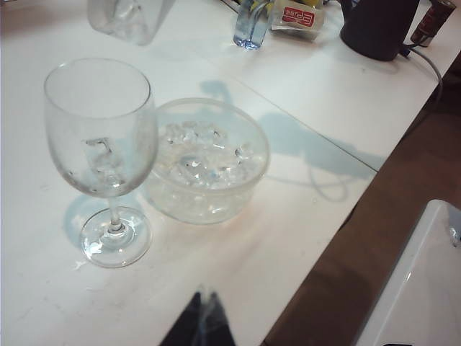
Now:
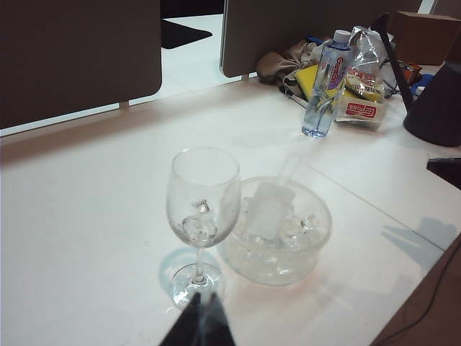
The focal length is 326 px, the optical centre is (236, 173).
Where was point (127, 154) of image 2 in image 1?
[8, 69]
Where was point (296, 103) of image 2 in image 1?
[226, 6]
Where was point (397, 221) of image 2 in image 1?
[333, 143]
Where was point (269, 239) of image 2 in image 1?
[199, 173]
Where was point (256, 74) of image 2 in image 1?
out of view
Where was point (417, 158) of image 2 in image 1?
[353, 75]
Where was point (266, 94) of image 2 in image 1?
out of view
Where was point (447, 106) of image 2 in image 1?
[386, 15]
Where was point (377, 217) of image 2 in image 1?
[313, 140]
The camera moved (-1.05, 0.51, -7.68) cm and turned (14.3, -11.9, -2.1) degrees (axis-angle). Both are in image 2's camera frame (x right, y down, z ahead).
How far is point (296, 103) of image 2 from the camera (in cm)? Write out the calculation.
Match in image 1: (226, 6)
Lens distortion: small
Without the rotation = (226, 6) rotated by (-14.3, 11.9, 2.1) degrees = (297, 98)
Shift in y = 98 - 103 = -5 px, too small to triangulate
Depth by eye ~ 92.3 cm
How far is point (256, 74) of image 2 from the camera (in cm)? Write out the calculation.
Match in image 1: out of view, so can't triangulate
Depth by eye ~ 106.0 cm
